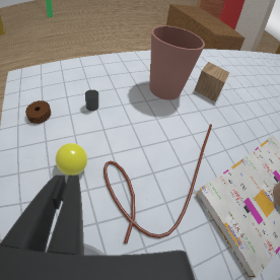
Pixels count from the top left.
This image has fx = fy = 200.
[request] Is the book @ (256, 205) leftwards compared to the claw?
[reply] no
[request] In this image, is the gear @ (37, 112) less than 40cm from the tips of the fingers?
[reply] yes
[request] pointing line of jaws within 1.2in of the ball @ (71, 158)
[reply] no
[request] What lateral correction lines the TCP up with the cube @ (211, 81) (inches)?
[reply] 8.3in right
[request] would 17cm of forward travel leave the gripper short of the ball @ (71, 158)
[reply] no
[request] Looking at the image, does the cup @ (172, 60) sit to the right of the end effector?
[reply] yes
